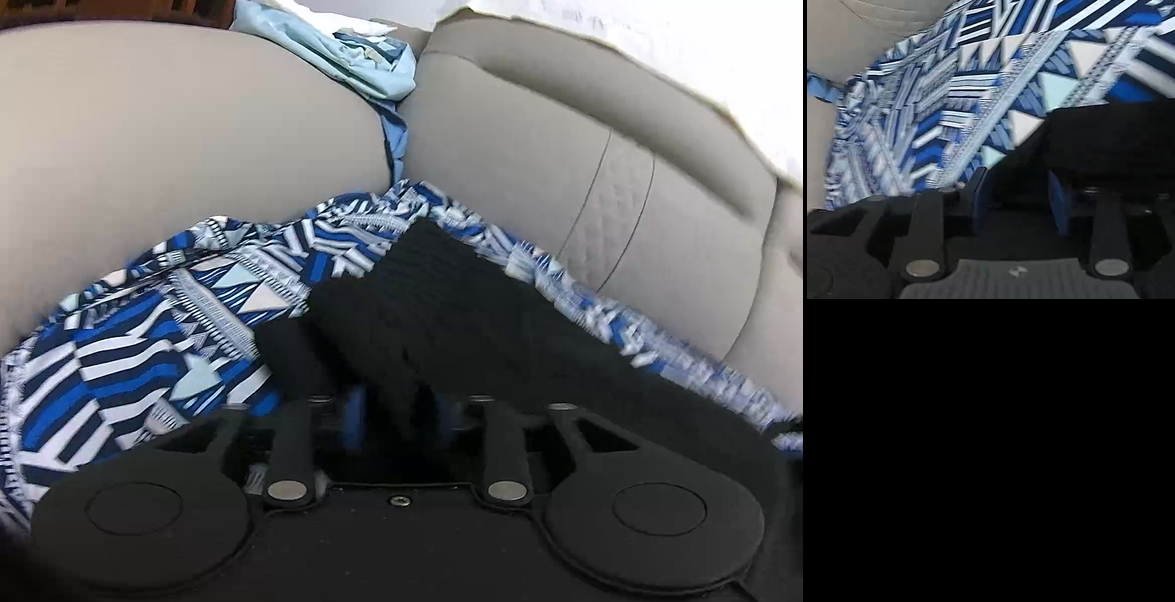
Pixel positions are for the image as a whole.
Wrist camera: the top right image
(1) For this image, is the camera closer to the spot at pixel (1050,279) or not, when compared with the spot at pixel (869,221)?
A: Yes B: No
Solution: A
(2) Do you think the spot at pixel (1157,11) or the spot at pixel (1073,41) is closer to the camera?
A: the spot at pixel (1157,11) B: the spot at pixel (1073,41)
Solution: A
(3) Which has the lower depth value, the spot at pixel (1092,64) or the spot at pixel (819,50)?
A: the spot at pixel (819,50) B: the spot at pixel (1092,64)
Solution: B
